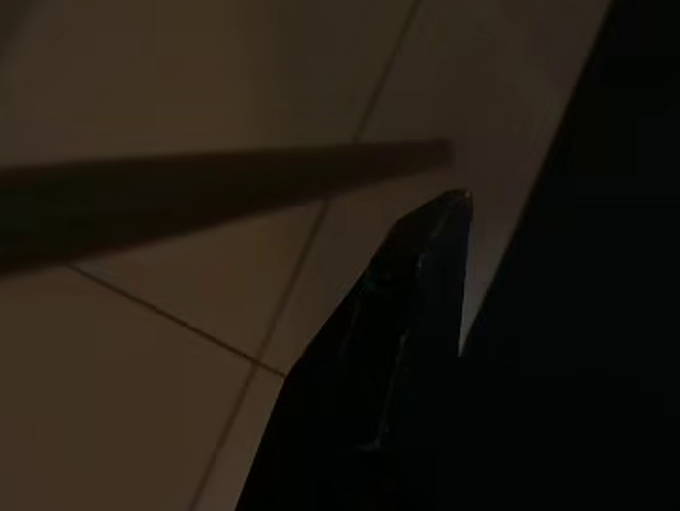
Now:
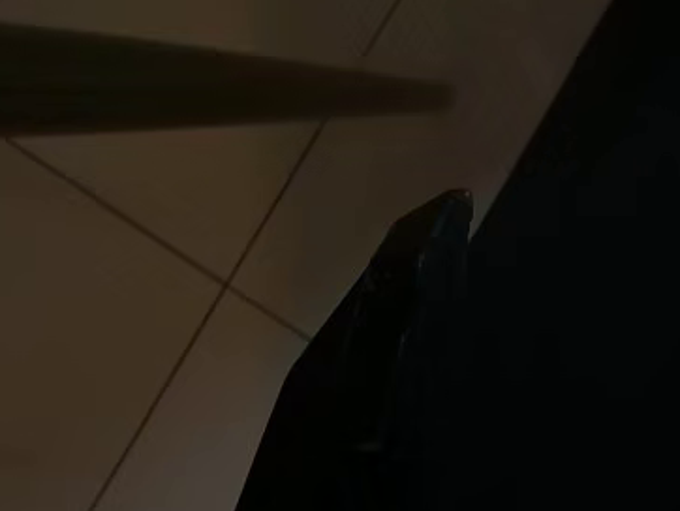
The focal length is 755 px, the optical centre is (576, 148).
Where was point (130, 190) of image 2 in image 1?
[153, 281]
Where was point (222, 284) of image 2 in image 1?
[253, 362]
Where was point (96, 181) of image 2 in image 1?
[120, 275]
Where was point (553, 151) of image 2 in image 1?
[558, 193]
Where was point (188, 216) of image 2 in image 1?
[212, 300]
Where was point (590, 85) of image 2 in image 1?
[587, 124]
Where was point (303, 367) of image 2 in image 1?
on the gripper
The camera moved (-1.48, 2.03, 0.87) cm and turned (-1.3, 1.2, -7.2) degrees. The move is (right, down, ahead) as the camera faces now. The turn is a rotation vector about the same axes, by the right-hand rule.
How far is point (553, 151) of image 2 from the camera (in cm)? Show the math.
In image 1: (558, 193)
Lens distortion: small
With the camera's turn undone = (558, 193) rotated by (1.3, -1.2, 7.2) degrees = (538, 172)
Shift in y = 172 − 151 = 21 px
Pixels from centre = 172 − 148 = 24 px
Depth = (focal length × move down − pixels from centre × move ahead) / shift = (755 × 2.03 − 24 × 0.87) / 21 = (1532.65 − 20.88) / 21 = 1511.77 / 21 = 72.0 cm
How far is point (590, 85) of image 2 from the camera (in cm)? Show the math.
In image 1: (587, 124)
Lens distortion: small
With the camera's turn undone = (587, 124) rotated by (1.3, -1.2, 7.2) degrees = (575, 107)
Shift in y = 107 − 85 = 22 px
Pixels from centre = 107 − 148 = -41 px
Depth = (focal length × move down − pixels from centre × move ahead) / shift = (755 × 2.03 − (-41) × 0.87) / 22 = (1532.65 − (-35.67)) / 22 = 1568.32 / 22 = 71.3 cm
